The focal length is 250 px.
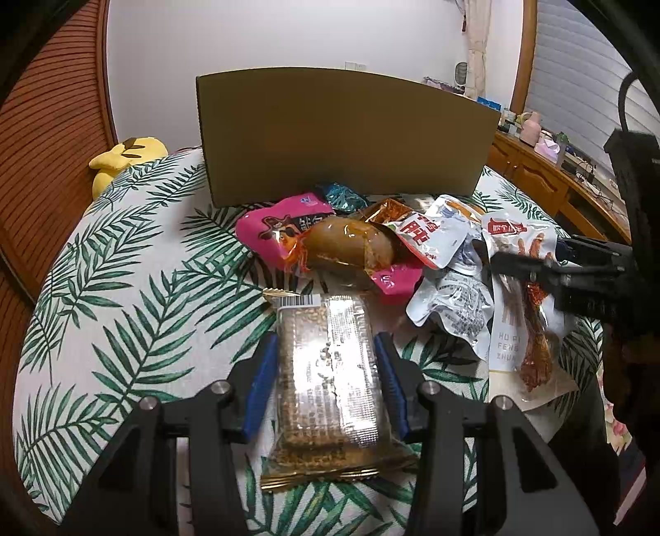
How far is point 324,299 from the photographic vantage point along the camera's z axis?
0.117 m

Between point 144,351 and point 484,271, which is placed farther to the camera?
point 484,271

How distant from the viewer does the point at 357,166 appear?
21.3cm

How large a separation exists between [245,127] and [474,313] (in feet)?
0.664

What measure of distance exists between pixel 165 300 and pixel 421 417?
151 mm

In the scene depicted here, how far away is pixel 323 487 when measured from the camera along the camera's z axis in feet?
0.252

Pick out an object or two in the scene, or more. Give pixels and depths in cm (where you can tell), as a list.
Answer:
- leaf-print tablecloth (123, 289): 13.6 cm
- brown vacuum-packed snack (346, 243): 14.1 cm
- pink packet (280, 227): 14.7 cm
- clear-wrapped cracker bar (330, 371)
- tall cardboard box (342, 136): 18.7 cm
- yellow plush toy (123, 153)

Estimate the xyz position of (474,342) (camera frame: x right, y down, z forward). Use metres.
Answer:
(0.079, 0.037, 0.117)

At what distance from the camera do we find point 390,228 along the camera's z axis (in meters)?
0.152

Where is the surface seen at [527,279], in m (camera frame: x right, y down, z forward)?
(0.130, 0.003, 0.128)

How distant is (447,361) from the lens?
0.405ft

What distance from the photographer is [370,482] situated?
0.259 feet

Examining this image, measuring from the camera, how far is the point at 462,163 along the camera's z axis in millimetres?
234

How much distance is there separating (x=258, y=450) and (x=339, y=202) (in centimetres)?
17.3

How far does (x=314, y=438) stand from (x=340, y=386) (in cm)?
2.4

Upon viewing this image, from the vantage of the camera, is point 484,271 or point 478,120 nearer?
point 484,271

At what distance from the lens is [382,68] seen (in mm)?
1494

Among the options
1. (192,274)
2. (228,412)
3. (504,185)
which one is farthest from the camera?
(504,185)
